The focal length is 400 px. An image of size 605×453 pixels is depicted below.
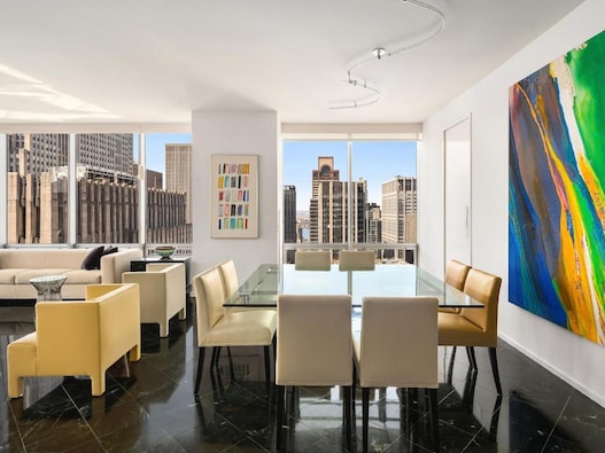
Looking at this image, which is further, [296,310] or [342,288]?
[342,288]

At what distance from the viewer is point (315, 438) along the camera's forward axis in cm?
224

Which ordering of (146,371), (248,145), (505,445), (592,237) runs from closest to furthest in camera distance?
(505,445), (592,237), (146,371), (248,145)

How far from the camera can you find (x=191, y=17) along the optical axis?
9.93 ft

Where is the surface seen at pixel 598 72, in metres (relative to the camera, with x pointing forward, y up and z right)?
(2.52, 0.99, 1.92)

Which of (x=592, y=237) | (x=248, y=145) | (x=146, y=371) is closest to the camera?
(x=592, y=237)

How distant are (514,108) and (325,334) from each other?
278 cm

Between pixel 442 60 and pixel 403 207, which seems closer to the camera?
pixel 442 60

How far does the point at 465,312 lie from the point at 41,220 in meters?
6.88

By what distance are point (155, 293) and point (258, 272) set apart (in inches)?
47.8

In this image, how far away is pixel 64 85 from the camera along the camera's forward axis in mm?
4665

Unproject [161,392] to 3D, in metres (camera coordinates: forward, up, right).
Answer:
(2.85, -1.18, -1.00)

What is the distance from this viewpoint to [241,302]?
2574mm

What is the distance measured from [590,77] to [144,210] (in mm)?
6242

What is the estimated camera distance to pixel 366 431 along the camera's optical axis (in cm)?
214

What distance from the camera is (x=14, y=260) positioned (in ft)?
19.9

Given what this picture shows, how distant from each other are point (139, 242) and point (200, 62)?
3880 mm

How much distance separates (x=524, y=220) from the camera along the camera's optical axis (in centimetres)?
337

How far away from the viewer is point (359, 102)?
527 centimetres

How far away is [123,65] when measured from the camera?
159 inches

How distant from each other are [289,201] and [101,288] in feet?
12.3

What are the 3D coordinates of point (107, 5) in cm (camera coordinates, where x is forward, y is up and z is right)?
(287, 156, -137)

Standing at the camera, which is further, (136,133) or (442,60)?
(136,133)
